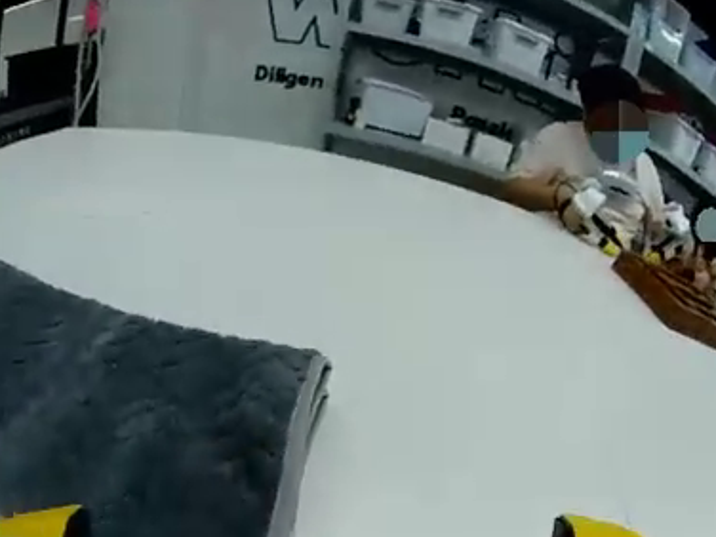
(1) The spot at pixel x=377, y=105 is how far from the camera (metres)? A rough figure will do. Format: JSON
Solution: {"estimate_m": 2.14}
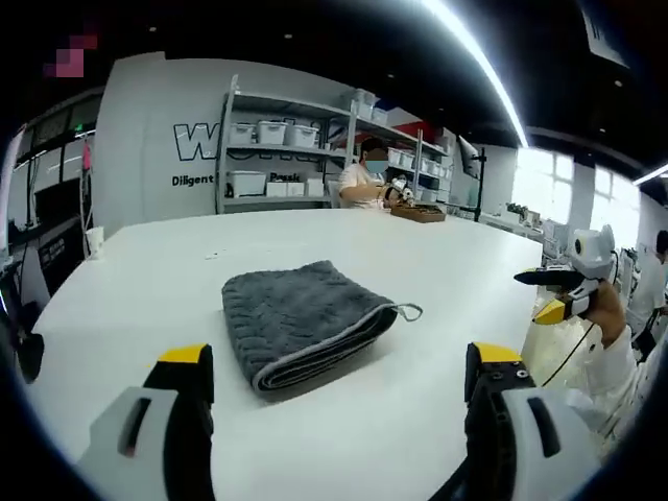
(2) The spot at pixel x=337, y=284 is how far from the camera (metres)? A rough figure will do. Format: JSON
Solution: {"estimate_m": 0.32}
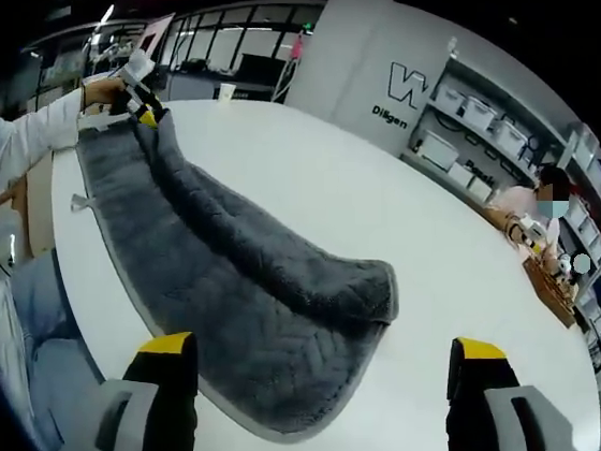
(3) The spot at pixel x=409, y=295 is how far from the camera (metres)? A rough figure will do. Format: JSON
Solution: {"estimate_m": 0.26}
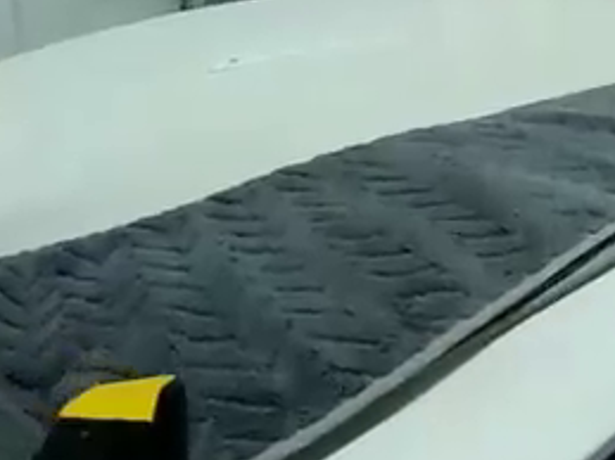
(4) The spot at pixel x=525, y=48 is how far from the camera (metres)? A rough figure will do. Format: JSON
Solution: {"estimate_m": 0.57}
